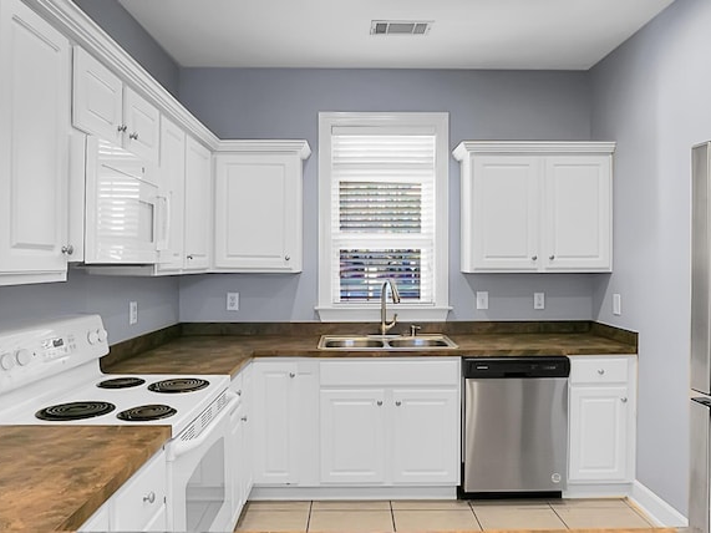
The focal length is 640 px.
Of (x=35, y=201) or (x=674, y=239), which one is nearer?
(x=35, y=201)

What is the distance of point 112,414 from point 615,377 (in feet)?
8.73

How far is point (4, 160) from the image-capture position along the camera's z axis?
1638 mm

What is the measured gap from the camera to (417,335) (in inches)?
162

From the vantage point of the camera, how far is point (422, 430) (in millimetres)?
3548

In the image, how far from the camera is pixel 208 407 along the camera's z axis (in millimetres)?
2408

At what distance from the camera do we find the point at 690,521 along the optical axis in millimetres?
1583

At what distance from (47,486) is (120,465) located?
185 mm

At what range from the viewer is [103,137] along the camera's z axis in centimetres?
225

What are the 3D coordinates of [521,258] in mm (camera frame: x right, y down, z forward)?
(1008, -49, 3884)

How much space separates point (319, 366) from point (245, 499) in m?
0.79

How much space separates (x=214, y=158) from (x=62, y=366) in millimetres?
1793

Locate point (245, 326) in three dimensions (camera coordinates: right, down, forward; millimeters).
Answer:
(-715, 394, 4181)

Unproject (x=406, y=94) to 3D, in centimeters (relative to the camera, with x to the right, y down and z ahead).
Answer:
(34, -113, 420)

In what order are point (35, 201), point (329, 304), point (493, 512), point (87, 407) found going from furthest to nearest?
point (329, 304) → point (493, 512) → point (87, 407) → point (35, 201)

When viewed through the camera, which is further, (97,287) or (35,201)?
(97,287)

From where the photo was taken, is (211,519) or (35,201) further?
(211,519)

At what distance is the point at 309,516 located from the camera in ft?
11.3

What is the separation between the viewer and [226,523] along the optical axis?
9.11ft

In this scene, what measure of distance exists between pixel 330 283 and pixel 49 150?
248 cm

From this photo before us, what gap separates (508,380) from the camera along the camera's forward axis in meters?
3.50

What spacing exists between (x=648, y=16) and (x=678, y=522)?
2541 millimetres

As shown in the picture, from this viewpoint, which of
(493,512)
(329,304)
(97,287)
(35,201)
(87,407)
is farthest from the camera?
(329,304)
